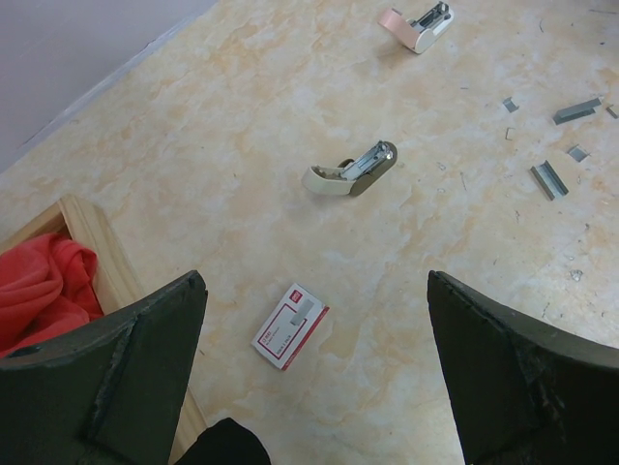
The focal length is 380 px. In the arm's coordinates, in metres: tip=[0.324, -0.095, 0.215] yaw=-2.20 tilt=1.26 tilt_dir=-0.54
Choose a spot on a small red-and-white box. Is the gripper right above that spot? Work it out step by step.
Small red-and-white box: pixel (300, 312)
Going straight down, the gripper lands at: (382, 337)
Gap right in the image ≈ -0.069 m
Gap up in the image ≈ 0.022 m
Image right, in the arm's axes = (cos(yaw), sin(yaw)) = (cos(-2.20), sin(-2.20)) = (-0.589, -0.808)
Image up, in the arm's axes = (-sin(yaw), cos(yaw)) = (0.808, -0.589)
Move = gap right × image right + gap up × image up = -0.069 × (-0.589, -0.808) + 0.022 × (0.808, -0.589) = (0.058, 0.043) m
Goal = tip + move = (0.324, -0.095) + (0.058, 0.043) = (0.382, -0.052) m
Distance to move = √(0.058² + 0.043²) = 0.072 m
Lined up (within 0.02 m)? 0.072 ≥ 0.02, so no
